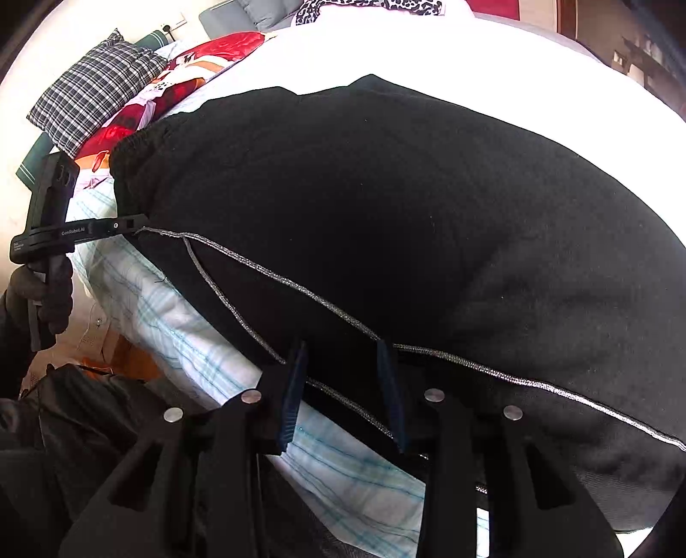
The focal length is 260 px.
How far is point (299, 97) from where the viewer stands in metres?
0.210

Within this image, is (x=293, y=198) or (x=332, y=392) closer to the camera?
(x=332, y=392)

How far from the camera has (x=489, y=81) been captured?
0.764 feet

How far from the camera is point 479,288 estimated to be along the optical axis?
0.117 metres

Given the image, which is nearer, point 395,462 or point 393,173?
point 395,462

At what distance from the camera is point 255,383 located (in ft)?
0.388

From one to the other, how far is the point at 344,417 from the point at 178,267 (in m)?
0.154

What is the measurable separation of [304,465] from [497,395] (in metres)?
0.099

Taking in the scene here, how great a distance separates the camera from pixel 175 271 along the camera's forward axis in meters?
0.169

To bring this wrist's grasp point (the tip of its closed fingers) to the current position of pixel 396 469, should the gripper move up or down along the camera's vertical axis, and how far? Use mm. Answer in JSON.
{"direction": "down", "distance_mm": 47}

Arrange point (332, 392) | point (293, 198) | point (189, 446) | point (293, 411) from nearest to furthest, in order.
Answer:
point (189, 446), point (293, 411), point (332, 392), point (293, 198)

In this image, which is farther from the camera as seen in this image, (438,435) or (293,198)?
(293,198)

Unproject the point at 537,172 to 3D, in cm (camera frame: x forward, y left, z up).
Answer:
(12.8, -13.2, 7.3)

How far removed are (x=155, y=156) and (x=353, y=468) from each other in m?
0.348

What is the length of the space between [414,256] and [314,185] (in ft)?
0.259

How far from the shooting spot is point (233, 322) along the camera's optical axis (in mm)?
139

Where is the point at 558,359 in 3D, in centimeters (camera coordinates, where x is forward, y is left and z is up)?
(9.3, -10.7, -3.8)

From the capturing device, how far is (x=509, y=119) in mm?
194

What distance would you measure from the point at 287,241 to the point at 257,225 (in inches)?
1.06

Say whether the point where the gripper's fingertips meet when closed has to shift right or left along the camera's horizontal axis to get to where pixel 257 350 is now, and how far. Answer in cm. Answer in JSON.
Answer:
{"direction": "left", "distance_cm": 4.4}

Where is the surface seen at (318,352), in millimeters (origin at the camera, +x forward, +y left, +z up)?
(123, 10, -34)

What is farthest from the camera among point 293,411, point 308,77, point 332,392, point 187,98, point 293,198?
point 187,98

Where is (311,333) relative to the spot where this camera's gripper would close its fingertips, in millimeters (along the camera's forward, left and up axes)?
(-2, 15, 11)

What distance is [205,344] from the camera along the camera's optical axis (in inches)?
5.29

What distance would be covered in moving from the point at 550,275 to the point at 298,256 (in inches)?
5.52

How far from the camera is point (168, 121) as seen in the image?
0.252m

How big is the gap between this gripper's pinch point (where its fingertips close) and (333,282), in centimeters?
3.7
